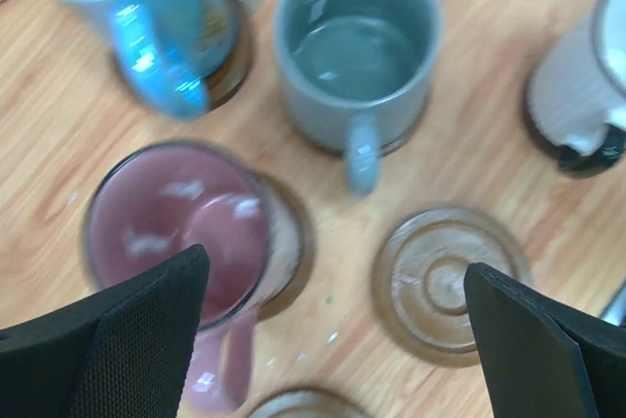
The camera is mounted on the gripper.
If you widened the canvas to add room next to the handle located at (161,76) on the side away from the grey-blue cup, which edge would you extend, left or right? Left.
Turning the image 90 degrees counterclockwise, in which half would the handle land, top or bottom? Bottom.
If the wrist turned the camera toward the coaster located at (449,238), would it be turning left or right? Right.
